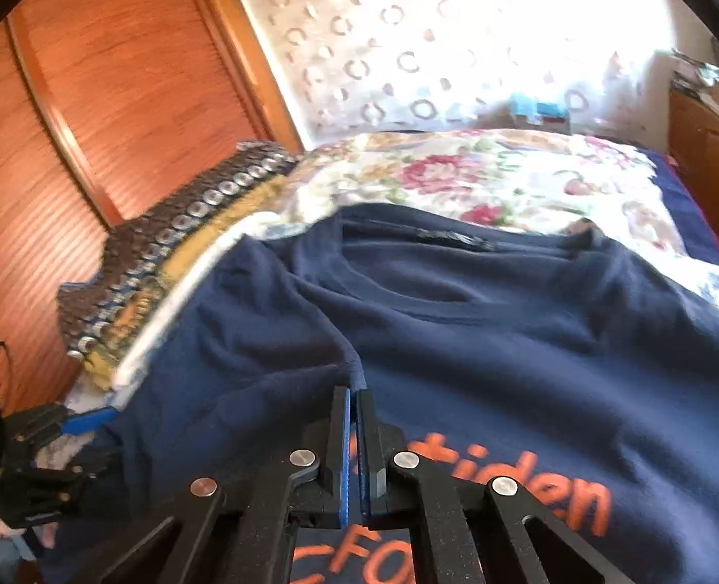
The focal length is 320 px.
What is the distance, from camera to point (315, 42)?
4.825 ft

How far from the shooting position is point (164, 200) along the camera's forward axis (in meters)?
0.280

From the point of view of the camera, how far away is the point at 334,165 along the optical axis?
1.089 meters

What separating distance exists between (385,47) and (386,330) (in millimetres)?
1868

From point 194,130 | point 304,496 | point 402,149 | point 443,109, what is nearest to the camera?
point 304,496

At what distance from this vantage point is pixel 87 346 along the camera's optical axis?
188mm

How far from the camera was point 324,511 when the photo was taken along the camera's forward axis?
2.34 inches

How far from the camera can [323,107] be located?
181.5 cm

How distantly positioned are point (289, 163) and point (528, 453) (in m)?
0.353

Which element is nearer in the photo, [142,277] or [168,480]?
[168,480]

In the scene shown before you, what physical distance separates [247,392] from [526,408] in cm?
14.2

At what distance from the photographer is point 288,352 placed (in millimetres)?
181

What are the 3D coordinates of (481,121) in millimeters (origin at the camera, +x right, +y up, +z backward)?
(700, 983, -1530)

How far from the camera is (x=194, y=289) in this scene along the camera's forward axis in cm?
25.3

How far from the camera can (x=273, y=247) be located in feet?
0.846

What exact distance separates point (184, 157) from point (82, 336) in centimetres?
83.2

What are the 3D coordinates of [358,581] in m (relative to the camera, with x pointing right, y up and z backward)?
(0.001, -0.120, -0.091)

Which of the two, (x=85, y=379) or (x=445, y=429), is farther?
(x=85, y=379)

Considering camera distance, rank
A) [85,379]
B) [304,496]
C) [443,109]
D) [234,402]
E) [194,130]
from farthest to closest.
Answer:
[443,109] → [194,130] → [85,379] → [234,402] → [304,496]

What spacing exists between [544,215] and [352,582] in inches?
28.40

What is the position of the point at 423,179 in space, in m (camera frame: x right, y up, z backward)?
(0.187, 0.331, -0.879)

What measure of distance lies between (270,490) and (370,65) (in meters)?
1.998
